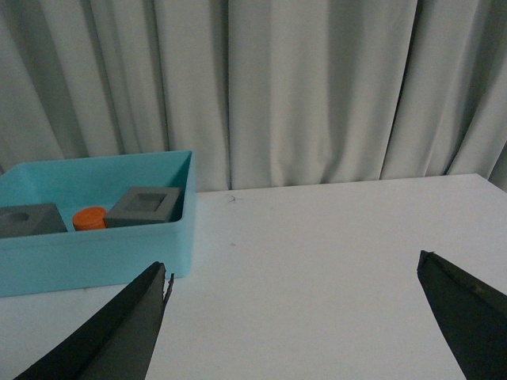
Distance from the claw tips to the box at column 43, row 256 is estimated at 40.6cm.
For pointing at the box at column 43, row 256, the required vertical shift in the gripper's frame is down.
